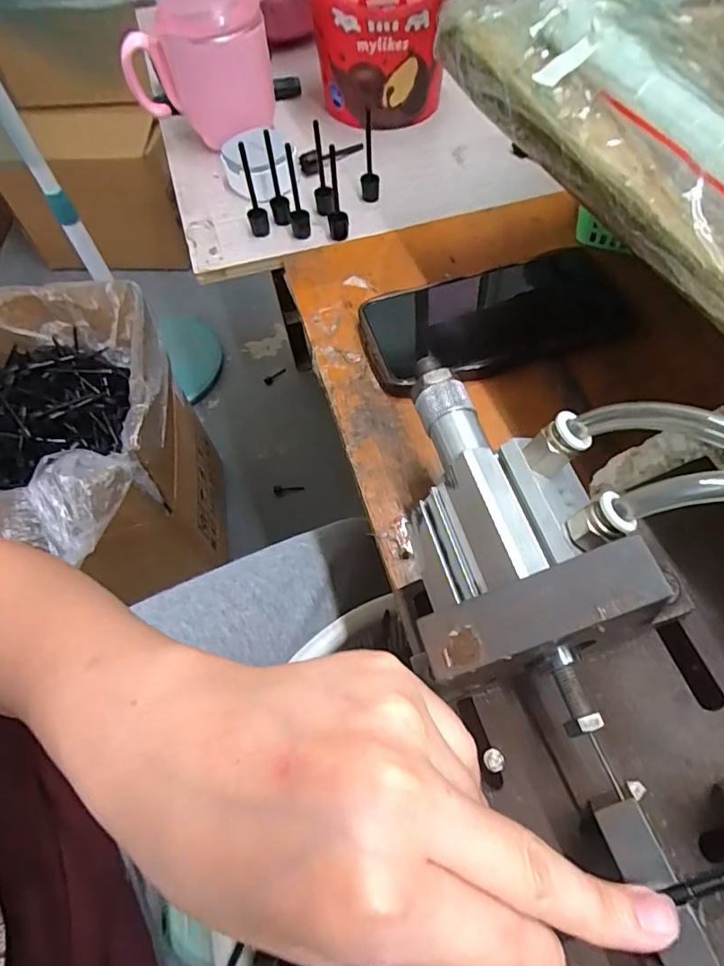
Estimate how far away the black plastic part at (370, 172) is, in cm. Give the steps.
Endpoints: (370, 110), (369, 203)
True size ≈ 7.1 cm
Size in the image = √((370 − 369)² + (203 − 110)²) = 93 px
Focal length ≈ 520 px
Depth = focal length × true size / size in the image = 520 × 7.1 / 93 = 39.7 cm
